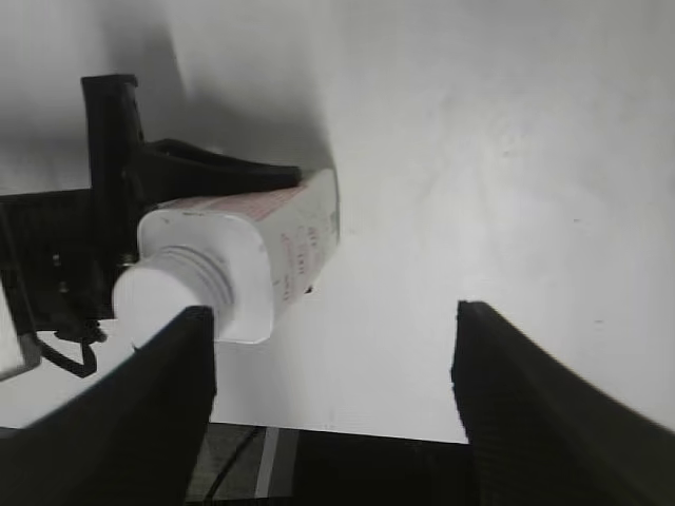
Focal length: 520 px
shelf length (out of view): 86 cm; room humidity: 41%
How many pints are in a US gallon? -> There are 8 pints in a US gallon.
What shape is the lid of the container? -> Round, like a short cylinder.
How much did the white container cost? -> The photo can't tell that.
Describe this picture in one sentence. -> A black robotic gripper holds a white plastic container with reddish print on its label over a pale surface, with two dark blurry fingers in the foreground.
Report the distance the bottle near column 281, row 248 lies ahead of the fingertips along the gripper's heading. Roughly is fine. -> 9 cm.
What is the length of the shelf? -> The shelf is 86 cm long.
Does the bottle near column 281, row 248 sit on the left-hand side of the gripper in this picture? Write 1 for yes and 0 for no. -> 1
